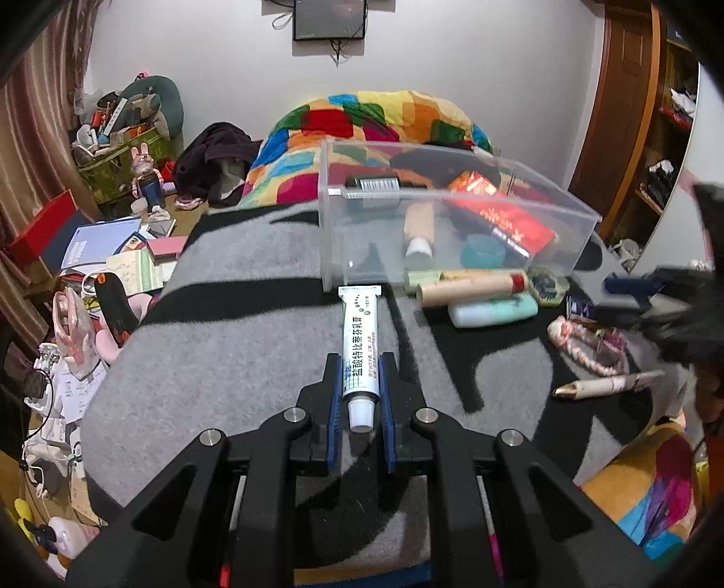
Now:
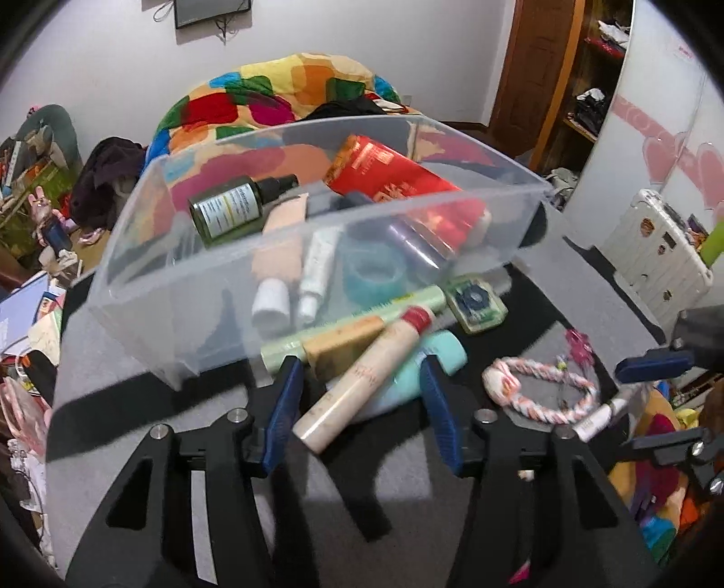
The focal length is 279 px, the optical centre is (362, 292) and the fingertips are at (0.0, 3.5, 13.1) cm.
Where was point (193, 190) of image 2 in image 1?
[346, 172]
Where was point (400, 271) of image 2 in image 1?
[500, 253]
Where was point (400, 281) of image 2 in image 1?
[499, 259]
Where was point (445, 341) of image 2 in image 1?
[527, 298]
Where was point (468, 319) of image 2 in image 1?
[540, 294]
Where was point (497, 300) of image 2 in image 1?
[560, 287]
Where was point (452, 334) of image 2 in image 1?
[531, 297]
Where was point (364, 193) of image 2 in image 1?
[473, 208]
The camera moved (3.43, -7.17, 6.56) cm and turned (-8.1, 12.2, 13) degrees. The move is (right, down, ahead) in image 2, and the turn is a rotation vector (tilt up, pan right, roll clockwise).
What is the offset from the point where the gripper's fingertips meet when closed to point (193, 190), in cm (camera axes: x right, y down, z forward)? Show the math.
Match in image 1: (346, 172)
Lens distortion: too large to triangulate
Depth ≈ 19.3 cm
Right of the camera ≈ -14.3 cm
Down from the camera ≈ -8.6 cm
From the fingertips = (right, down, depth) - fingertips = (-14.3, -8.6, 19.3) - (0.0, 3.5, 13.1) = (-14.3, -12.1, 6.2) cm
If I closed now, would that point be between the fingertips? no
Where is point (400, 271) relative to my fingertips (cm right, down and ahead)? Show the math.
Match in image 1: (500, 253)
Lens distortion: too large to triangulate
Depth ≈ 14.2 cm
Right of the camera = (x - centre x) × depth / focal length = (400 - 362) × 14.2 / 279 = 1.9 cm
Down from the camera = (y - centre y) × depth / focal length = (271 - 292) × 14.2 / 279 = -1.1 cm
From the fingertips = (right, down, depth) - fingertips = (1.9, -1.1, 14.2) - (0.0, 3.5, 13.1) = (1.9, -4.6, 1.1) cm
If I closed now, would that point be between the fingertips? no
